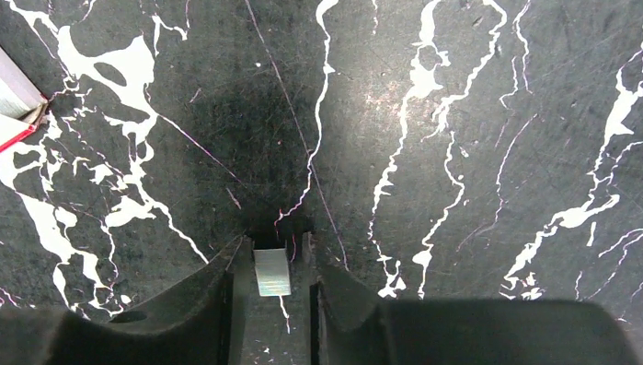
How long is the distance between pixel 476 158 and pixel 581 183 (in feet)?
0.13

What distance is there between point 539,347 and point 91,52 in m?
0.13

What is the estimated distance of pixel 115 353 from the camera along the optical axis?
1.66 inches

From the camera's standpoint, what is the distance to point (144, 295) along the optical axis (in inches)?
6.28

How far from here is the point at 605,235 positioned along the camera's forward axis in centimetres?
15.7

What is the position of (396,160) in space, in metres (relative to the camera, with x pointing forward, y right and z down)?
(0.136, 0.025, -0.007)

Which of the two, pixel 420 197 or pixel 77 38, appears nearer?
pixel 77 38

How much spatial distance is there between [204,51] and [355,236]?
3.26 inches

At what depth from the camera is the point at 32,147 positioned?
125 mm

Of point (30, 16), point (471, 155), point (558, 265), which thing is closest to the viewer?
point (30, 16)

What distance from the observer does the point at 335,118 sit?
0.13 metres

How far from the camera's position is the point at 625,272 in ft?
0.55

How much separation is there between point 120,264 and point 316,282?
0.10 meters

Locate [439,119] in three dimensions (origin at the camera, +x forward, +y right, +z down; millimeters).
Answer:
(130, 37, -20)

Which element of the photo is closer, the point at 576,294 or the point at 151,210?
the point at 151,210

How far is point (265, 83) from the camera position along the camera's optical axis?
12.1 centimetres

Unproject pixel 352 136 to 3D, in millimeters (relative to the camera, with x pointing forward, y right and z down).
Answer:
(131, 10, -15)

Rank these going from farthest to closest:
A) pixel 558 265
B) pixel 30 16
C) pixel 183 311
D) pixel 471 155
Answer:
pixel 558 265 > pixel 471 155 > pixel 30 16 > pixel 183 311

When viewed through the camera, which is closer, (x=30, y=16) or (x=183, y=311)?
(x=183, y=311)

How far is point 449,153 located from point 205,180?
8.3 centimetres

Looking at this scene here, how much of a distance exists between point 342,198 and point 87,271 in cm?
10.5

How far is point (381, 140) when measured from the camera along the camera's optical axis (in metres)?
0.13

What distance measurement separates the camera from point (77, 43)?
0.11 meters
